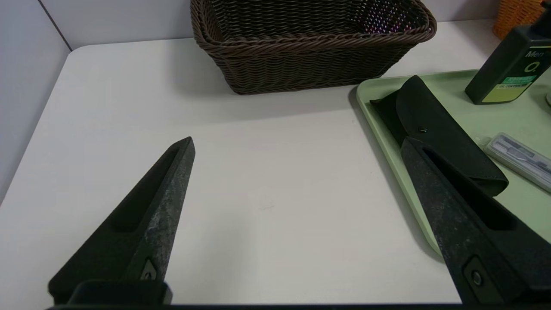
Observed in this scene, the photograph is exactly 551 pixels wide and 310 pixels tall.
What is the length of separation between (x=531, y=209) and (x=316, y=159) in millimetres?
240

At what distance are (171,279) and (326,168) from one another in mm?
198

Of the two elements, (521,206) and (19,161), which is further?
(19,161)

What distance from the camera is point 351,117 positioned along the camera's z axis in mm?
375

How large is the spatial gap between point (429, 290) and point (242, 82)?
0.306 m

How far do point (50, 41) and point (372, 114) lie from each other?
1.591ft

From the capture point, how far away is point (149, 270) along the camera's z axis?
7.3cm

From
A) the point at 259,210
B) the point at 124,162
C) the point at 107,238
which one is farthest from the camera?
the point at 124,162

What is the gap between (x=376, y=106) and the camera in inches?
14.77

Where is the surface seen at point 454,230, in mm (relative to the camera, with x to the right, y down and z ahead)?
(55, 23, 83)

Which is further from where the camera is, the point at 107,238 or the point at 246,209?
the point at 246,209

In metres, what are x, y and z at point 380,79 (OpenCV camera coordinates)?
(0.159, -0.108, 0.407)

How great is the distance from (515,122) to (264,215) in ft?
1.201

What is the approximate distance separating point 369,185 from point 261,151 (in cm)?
13.2

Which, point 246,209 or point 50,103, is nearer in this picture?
point 246,209

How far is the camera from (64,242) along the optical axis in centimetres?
26.9

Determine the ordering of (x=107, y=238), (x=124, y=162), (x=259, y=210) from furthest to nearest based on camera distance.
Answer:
(x=124, y=162) > (x=259, y=210) > (x=107, y=238)

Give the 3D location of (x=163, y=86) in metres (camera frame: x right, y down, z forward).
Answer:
(-0.159, -0.097, 0.403)

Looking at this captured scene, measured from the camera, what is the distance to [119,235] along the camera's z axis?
0.070m

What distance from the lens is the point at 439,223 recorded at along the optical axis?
0.091m

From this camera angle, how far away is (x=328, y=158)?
0.334 metres

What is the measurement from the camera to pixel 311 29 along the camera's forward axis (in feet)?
1.572

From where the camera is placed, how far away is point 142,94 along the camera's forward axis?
0.393 m
